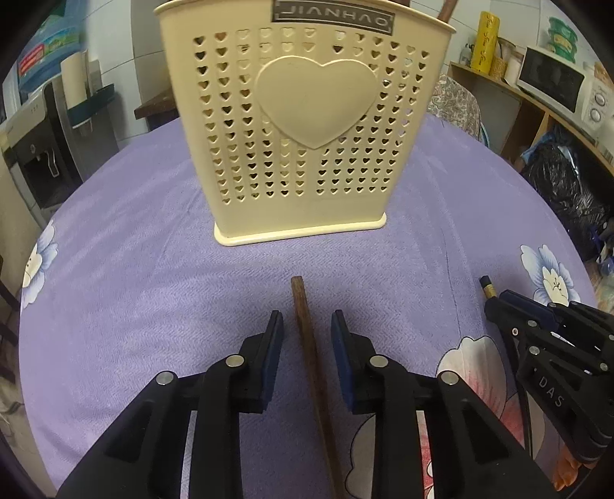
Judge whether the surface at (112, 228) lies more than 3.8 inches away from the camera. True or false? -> True
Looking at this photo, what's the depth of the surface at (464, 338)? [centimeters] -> Approx. 12.4 centimeters
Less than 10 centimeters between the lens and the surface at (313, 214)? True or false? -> False
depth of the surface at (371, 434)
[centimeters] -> Approx. 9.2 centimeters
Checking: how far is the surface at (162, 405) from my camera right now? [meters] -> Approx. 0.052 meters
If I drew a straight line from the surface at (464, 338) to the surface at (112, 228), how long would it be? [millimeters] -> Approx. 298 millimeters
